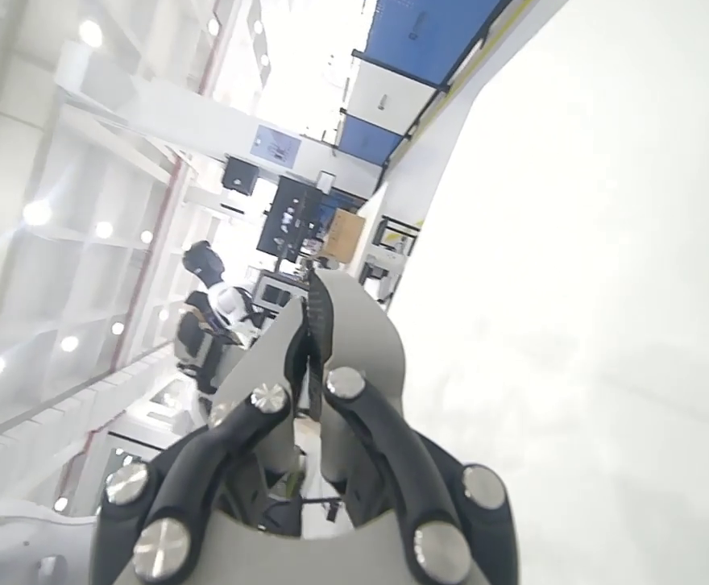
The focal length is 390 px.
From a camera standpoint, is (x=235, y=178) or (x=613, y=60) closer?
(x=613, y=60)

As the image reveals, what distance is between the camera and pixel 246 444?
74mm

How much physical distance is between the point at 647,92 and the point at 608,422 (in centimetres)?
22.8

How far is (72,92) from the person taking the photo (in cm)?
362.8

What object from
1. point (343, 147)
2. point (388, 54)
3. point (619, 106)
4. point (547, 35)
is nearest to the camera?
point (619, 106)

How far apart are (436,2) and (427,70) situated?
0.641 m

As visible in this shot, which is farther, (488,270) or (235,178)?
(235,178)

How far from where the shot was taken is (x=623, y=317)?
230 mm

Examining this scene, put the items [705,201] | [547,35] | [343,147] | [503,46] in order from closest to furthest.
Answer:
[705,201] → [547,35] → [503,46] → [343,147]

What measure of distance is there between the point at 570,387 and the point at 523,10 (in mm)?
2896

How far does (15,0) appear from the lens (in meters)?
3.093

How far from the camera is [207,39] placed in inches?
223.20

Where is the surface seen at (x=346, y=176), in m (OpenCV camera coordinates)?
(-0.119, -1.564, 5.057)

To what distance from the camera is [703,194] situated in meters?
0.213

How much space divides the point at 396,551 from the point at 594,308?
0.795ft

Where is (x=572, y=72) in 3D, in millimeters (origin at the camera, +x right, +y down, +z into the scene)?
(208, -212, 385)

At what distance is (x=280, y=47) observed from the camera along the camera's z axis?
581.9cm

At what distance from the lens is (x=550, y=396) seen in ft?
0.839

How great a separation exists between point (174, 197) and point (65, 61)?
2.296 metres

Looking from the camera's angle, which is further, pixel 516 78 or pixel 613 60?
pixel 516 78

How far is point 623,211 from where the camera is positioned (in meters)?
0.261

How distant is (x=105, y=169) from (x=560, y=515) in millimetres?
5494

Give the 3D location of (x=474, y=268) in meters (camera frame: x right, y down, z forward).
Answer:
(0.136, -0.026, 0.435)
